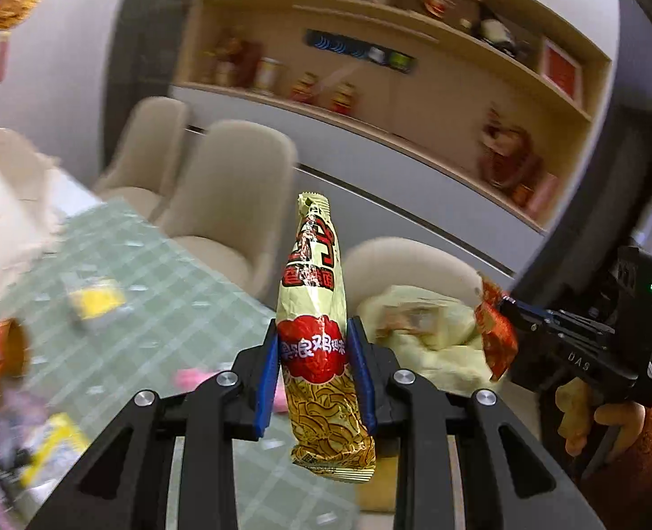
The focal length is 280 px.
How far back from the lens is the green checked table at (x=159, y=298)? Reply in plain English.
0.344m, roughly.
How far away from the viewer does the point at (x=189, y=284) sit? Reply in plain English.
Approximately 0.384m.
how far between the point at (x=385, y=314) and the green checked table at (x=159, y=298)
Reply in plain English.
Close to 0.323m.
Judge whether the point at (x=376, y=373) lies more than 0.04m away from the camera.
yes
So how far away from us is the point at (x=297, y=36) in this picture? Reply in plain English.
The depth is 0.933m.
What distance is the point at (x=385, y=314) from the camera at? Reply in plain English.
Somewhere near 0.369m.
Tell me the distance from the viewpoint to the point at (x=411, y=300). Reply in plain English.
That's 0.428m.
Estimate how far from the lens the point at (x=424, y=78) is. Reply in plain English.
It's roughly 0.882m from the lens.
